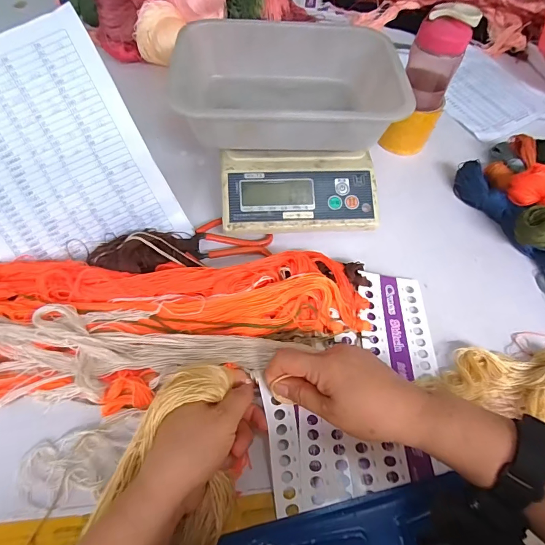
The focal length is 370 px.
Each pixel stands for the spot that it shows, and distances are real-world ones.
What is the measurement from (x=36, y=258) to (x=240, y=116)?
0.947 feet

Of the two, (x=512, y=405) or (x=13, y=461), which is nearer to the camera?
(x=13, y=461)

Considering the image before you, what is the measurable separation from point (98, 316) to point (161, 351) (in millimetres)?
82

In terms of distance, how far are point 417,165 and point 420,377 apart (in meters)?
0.356

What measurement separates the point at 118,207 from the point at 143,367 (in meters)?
0.193

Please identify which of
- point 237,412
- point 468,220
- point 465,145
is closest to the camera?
point 237,412

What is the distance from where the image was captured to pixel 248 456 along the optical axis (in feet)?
1.160

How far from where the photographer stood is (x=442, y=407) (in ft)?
0.955

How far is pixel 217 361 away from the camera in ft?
1.245

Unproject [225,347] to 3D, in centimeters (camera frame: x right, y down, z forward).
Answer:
(-4.8, 7.7, 38.2)

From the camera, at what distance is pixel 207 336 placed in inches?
15.37

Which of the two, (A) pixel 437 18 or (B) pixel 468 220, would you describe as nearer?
(A) pixel 437 18

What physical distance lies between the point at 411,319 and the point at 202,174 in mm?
356

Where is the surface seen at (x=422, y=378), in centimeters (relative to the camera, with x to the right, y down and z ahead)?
(16.1, 11.4, 40.0)

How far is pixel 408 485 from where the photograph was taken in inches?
13.64

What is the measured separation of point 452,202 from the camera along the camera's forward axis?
552 mm

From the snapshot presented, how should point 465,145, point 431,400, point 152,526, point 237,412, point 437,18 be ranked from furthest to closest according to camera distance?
point 465,145 > point 437,18 > point 237,412 > point 431,400 > point 152,526

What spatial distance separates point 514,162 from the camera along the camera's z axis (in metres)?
0.562

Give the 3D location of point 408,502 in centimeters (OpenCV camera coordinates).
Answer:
(12.3, 20.8, 33.7)

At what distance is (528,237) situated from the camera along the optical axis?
0.483 meters

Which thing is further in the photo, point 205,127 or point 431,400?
point 205,127

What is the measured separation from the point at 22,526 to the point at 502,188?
663 mm

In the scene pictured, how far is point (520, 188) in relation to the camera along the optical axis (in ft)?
1.641
